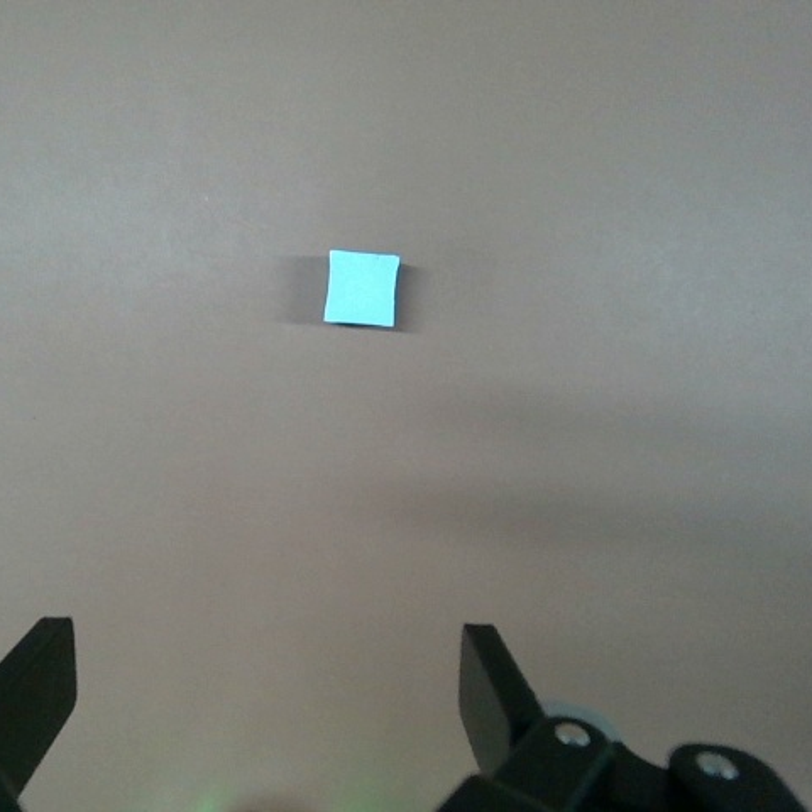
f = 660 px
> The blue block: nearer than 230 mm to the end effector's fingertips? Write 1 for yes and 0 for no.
0
